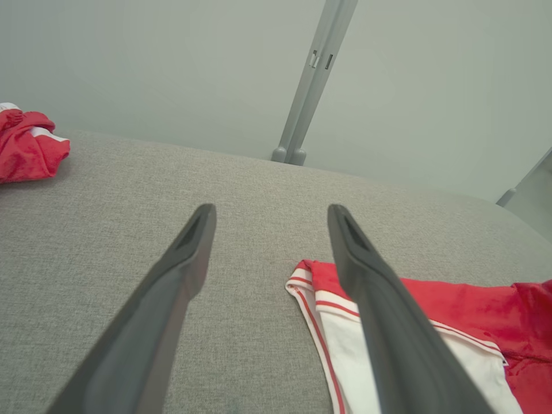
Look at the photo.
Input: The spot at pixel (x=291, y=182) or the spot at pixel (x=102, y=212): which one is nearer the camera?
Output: Going with the spot at pixel (x=102, y=212).
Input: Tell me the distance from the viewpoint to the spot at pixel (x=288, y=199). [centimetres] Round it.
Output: 36 cm, roughly.
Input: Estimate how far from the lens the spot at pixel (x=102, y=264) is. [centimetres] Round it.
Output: Roughly 22 cm.
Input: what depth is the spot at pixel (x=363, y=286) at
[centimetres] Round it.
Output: About 8 cm from the camera.
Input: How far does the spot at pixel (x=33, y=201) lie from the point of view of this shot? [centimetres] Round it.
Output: Maybe 24 cm.
